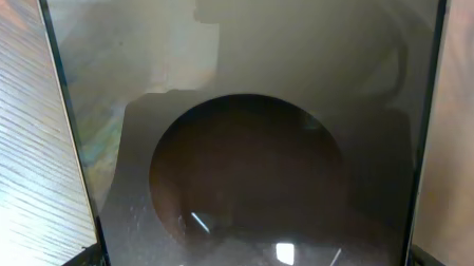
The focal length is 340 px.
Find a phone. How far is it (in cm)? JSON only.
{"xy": [247, 62], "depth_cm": 7.0}
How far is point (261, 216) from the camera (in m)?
0.085
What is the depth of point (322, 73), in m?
0.071
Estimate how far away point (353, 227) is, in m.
0.086
